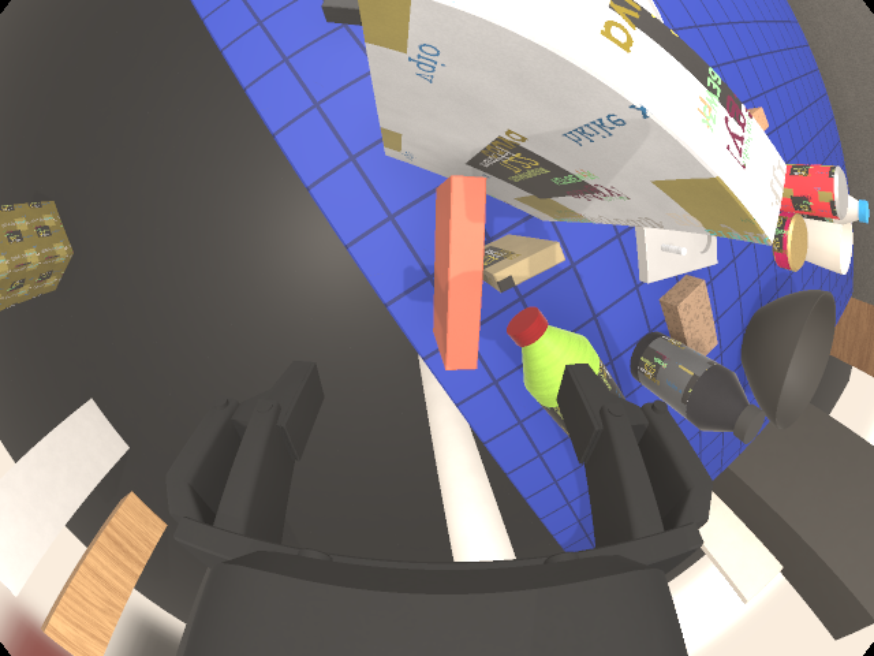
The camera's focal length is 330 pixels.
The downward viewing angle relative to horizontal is 71°.
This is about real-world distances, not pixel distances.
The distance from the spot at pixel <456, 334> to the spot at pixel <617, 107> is 15.3 centimeters.
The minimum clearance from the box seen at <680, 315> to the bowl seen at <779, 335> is 8.2 centimeters.
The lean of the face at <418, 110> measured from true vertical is 0°.
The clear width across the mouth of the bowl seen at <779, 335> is 19.2 centimeters.
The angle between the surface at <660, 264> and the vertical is 90°.
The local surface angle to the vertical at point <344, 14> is 1°.
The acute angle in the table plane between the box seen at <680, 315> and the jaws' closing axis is 55°.
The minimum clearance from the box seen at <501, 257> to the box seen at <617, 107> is 2.3 centimeters.
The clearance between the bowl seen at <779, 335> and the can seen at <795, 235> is 3.7 centimeters.
